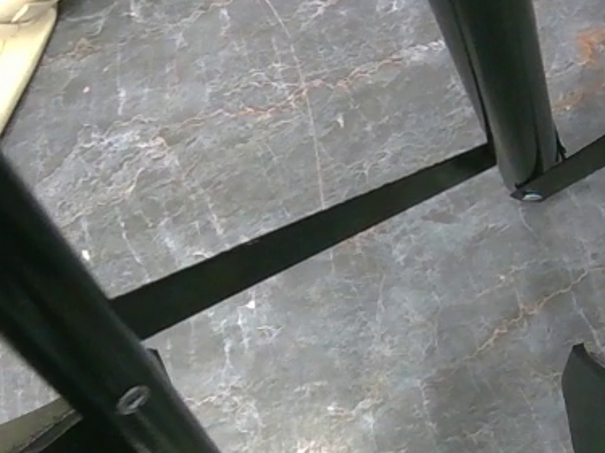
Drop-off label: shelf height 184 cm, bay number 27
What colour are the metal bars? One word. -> Black
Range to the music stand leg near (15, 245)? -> 2.9 inches
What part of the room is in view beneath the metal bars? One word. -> Floor
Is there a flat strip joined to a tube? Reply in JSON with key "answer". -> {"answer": "yes"}
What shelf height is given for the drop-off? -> 184 cm
